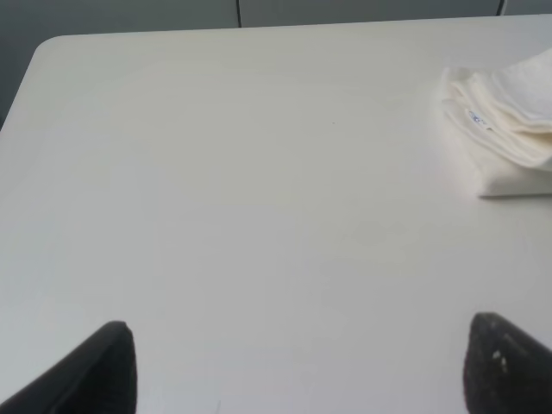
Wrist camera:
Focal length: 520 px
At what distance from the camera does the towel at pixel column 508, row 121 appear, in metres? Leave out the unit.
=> 0.485
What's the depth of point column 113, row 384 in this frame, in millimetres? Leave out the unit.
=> 107
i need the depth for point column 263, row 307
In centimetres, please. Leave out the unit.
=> 39.4
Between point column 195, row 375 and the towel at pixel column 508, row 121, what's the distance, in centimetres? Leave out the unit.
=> 35.4
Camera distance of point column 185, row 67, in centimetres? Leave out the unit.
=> 57.8
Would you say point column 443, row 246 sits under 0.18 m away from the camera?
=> no
